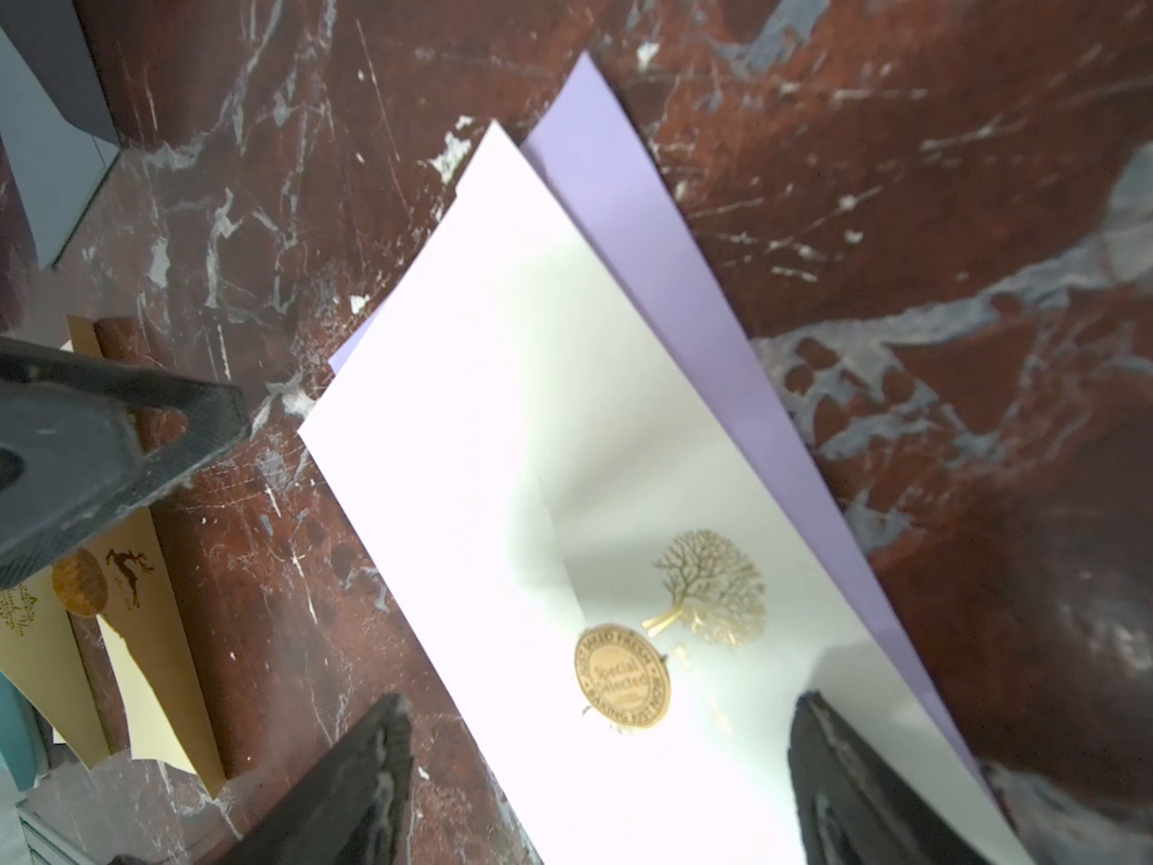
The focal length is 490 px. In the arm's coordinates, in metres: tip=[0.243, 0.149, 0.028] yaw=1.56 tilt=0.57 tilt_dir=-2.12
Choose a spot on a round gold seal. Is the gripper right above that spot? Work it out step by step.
Round gold seal: at (620, 668)
Going straight down, the gripper lands at: (641, 656)
Offset right in the image ≈ -0.005 m
Offset up in the image ≈ -0.005 m
Image right, in the arm's axes = (cos(yaw), sin(yaw)) = (cos(1.56), sin(1.56)) = (0.011, 1.000)
Image up, in the arm's axes = (-sin(yaw), cos(yaw)) = (-1.000, 0.011)
Move = offset right × image right + offset up × image up = -0.005 × (0.011, 1.000) + (-0.005) × (-1.000, 0.011) = (0.005, -0.005) m
Target = tip + move = (0.243, 0.149) + (0.005, -0.005) = (0.248, 0.144) m
Distance to move = √(0.005² + (-0.005)²) = 0.007 m
Lined up (within 0.02 m)? 0.007 < 0.02, so yes
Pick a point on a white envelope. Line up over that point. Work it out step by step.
White envelope: at (523, 452)
Going straight down, the gripper lands at: (641, 656)
Offset right in the image ≈ -0.032 m
Offset up in the image ≈ 0.042 m
Image right, in the arm's axes = (cos(yaw), sin(yaw)) = (cos(1.56), sin(1.56)) = (0.011, 1.000)
Image up, in the arm's axes = (-sin(yaw), cos(yaw)) = (-1.000, 0.011)
Move = offset right × image right + offset up × image up = -0.032 × (0.011, 1.000) + 0.042 × (-1.000, 0.011) = (-0.042, -0.032) m
Target = tip + move = (0.243, 0.149) + (-0.042, -0.032) = (0.201, 0.117) m
Distance to move = √((-0.042)² + (-0.032)²) = 0.053 m
Lined up to begin with (within 0.02 m)? 0.053 ≥ 0.02, so no
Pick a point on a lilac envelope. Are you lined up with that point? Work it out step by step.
Lilac envelope: at (586, 151)
Going straight down, the gripper lands at: (641, 656)
Offset right in the image ≈ -0.014 m
Offset up in the image ≈ 0.103 m
Image right, in the arm's axes = (cos(yaw), sin(yaw)) = (cos(1.56), sin(1.56)) = (0.011, 1.000)
Image up, in the arm's axes = (-sin(yaw), cos(yaw)) = (-1.000, 0.011)
Move = offset right × image right + offset up × image up = -0.014 × (0.011, 1.000) + 0.103 × (-1.000, 0.011) = (-0.103, -0.013) m
Target = tip + move = (0.243, 0.149) + (-0.103, -0.013) = (0.140, 0.136) m
Distance to move = √((-0.103)² + (-0.013)²) = 0.104 m
Lined up (within 0.02 m)? 0.104 ≥ 0.02, so no
